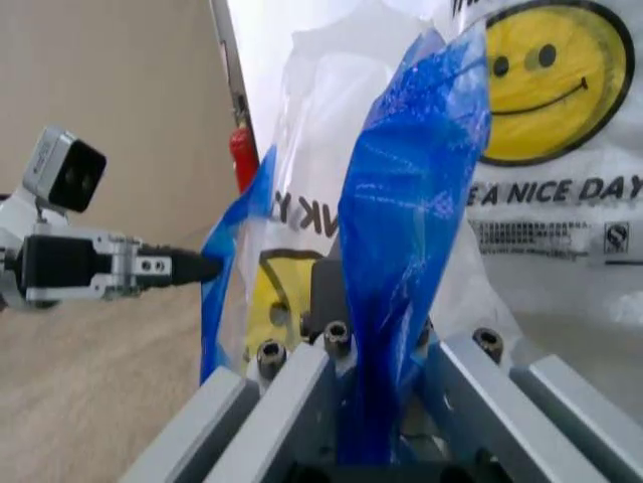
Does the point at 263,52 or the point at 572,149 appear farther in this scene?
the point at 263,52

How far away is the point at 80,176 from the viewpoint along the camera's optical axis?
25.3cm

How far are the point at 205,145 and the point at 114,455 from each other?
1.708 meters

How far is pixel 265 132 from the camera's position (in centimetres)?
90.7

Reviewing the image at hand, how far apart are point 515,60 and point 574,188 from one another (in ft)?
0.358

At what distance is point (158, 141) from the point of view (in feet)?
6.557

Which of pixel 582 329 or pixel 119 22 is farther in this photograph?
pixel 119 22

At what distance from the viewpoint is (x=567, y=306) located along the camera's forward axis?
0.325 meters

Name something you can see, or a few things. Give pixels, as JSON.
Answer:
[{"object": "bag", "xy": [300, 201]}]

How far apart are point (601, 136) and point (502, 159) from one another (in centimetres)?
8.0

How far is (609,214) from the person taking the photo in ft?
0.974

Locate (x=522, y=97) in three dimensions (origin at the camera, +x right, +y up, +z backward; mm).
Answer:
(204, 108, -323)

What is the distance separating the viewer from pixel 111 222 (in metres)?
1.927

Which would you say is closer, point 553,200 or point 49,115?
point 553,200

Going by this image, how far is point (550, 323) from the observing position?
350 mm

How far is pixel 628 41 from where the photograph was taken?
0.901 feet

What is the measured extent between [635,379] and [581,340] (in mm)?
53

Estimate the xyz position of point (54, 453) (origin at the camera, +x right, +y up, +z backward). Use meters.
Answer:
(-0.603, -0.361, -0.731)
